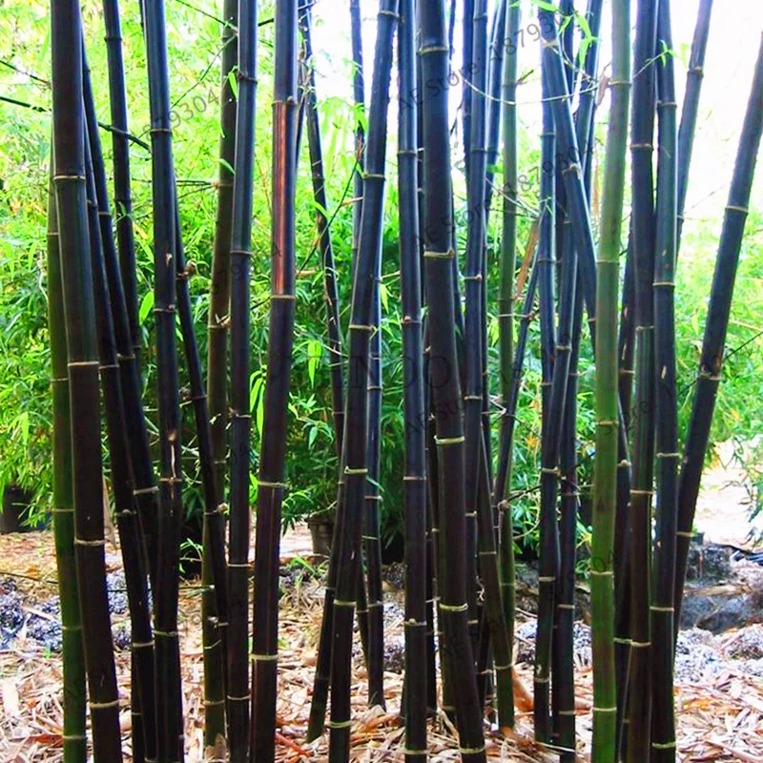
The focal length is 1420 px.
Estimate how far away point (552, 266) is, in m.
4.766
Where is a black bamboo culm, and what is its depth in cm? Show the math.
Position in the image: (547, 423)
Opposite edges: (547, 743), (552, 51)
Span in pixels = sqrt((552 - 547)**2 + (743 - 51)**2) = 692 px
True span ~ 233.4 cm
Distance = focal length * true span / span in pixels = 1420 * 233.4 / 692 = 478.9 cm
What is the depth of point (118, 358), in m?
4.261
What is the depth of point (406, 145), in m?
4.312
